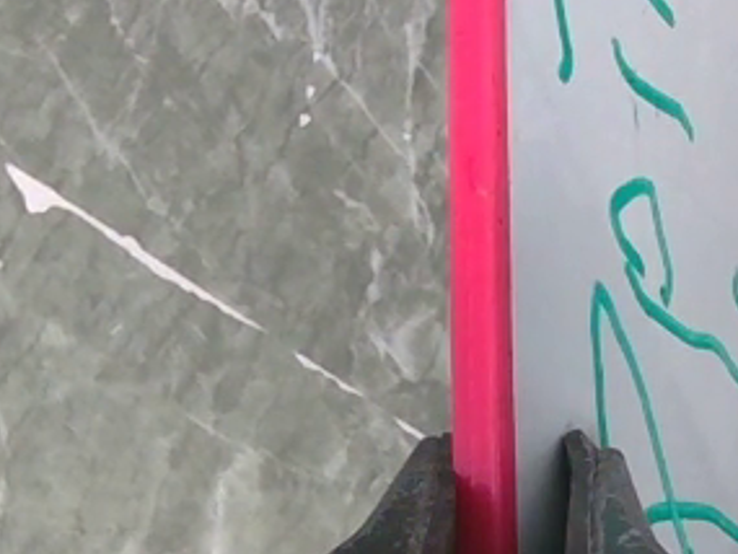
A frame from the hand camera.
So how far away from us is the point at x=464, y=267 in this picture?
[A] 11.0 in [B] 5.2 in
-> B
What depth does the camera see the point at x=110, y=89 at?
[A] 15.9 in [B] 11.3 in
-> A
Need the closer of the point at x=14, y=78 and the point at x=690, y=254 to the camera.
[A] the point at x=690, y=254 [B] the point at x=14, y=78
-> A
